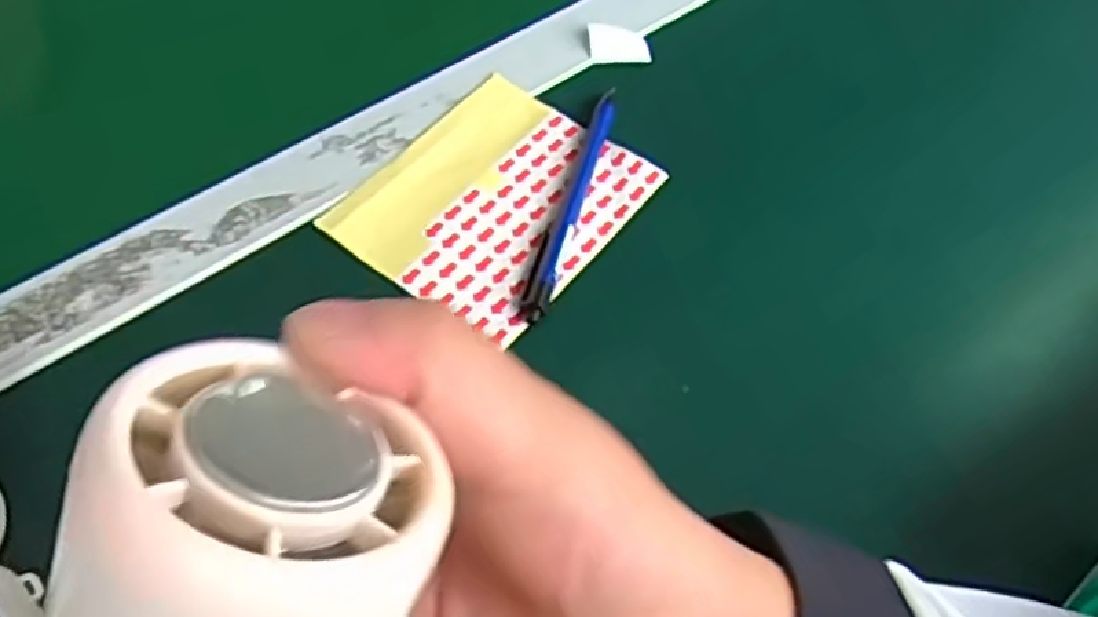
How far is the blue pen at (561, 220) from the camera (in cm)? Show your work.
Edges: (610, 90), (529, 323)
Real span across the line of sight ≈ 10.6 cm
Span in pixels = √((610 - 529)² + (323 - 90)²) = 247 px
Focal length ≈ 910 px
Distance from the camera = focal length · real span / span in pixels = 910 · 10.6 / 247 = 39.1 cm
